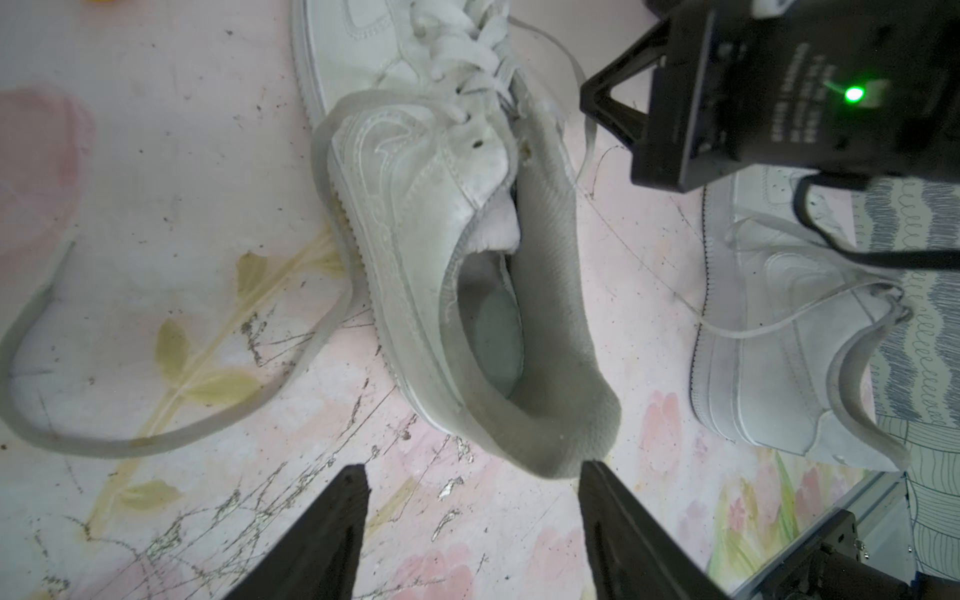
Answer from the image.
How far must I push the gripper forward so the fingertips line up with the shoe at <441, 163>? Answer in a sentence.
The approach depth from the fingertips to the shoe at <441, 163> is about 58 mm.
the move, not forward, that aims the claw at the shoe at <441, 163>? Answer in a sentence.
Pointing the fingers straight at the shoe at <441, 163> calls for a shift of 11 mm to the left and 73 mm up.
